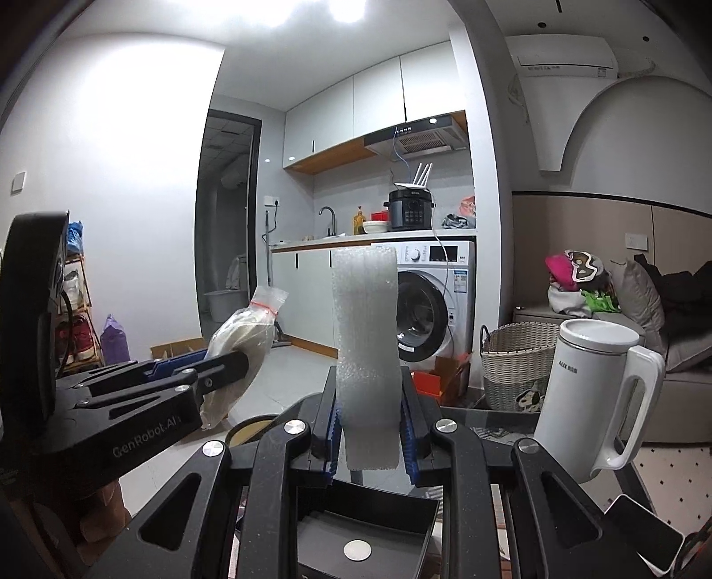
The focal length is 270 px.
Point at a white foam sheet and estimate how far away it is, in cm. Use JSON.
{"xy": [364, 274], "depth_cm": 10.1}
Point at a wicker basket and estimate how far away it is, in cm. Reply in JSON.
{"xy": [517, 352], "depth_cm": 93.5}
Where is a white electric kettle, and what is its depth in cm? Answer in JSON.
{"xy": [599, 362], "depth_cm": 23.8}
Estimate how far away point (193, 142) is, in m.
1.132
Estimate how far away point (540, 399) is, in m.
0.934
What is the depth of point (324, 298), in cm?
203.0
